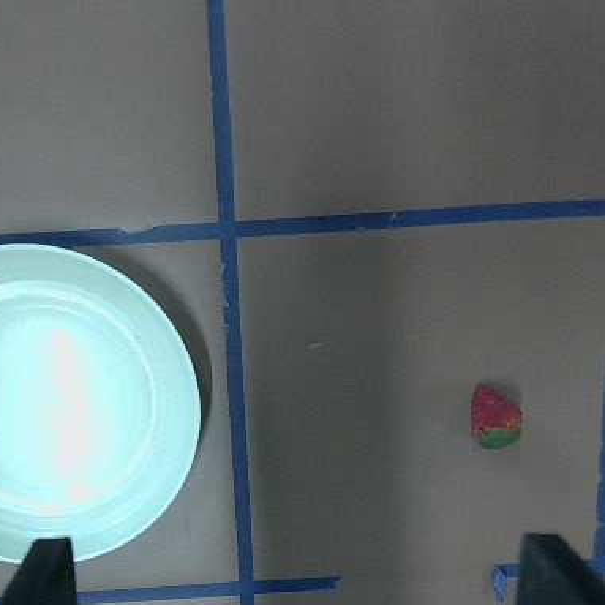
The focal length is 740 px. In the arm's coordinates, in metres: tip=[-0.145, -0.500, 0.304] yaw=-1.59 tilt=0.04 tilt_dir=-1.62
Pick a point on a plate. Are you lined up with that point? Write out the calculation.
Plate: at (33, 403)
Where the gripper would land: (252, 338)
Gap right in the picture ≈ -0.136 m
Gap up in the picture ≈ -0.037 m
Picture right, in the arm's axes = (cos(yaw), sin(yaw)) = (cos(-1.59), sin(-1.59)) = (-0.019, -1.000)
Picture up, in the arm's axes = (-sin(yaw), cos(yaw)) = (1.000, -0.019)
Move = gap right * picture right + gap up * picture up = -0.136 * (-0.019, -1.000) + (-0.037) * (1.000, -0.019) = (-0.034, 0.137) m
Target = tip + move = (-0.145, -0.500) + (-0.034, 0.137) = (-0.179, -0.363) m
Distance to move = sqrt((-0.034)^2 + 0.137^2) = 0.141 m
Lined up (within 0.02 m)? 0.141 >= 0.02, so no
